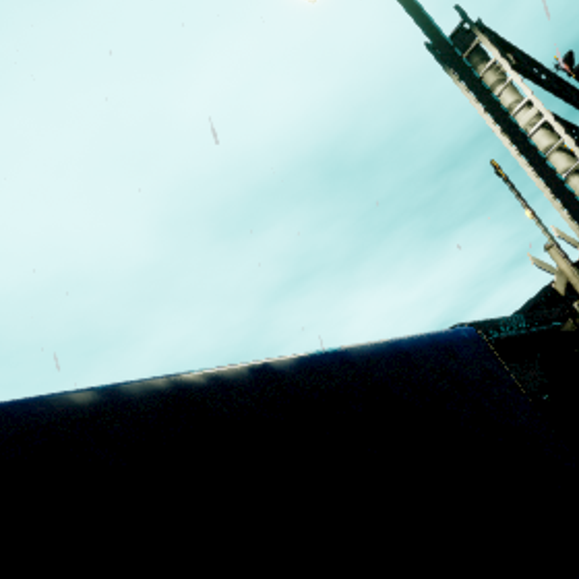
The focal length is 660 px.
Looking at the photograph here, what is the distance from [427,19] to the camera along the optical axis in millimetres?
9217

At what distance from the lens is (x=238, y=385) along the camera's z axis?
10.5ft

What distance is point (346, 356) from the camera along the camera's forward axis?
3881mm

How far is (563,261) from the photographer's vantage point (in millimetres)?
12048

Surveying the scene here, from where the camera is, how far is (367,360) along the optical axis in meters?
3.96

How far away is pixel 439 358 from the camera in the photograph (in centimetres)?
448
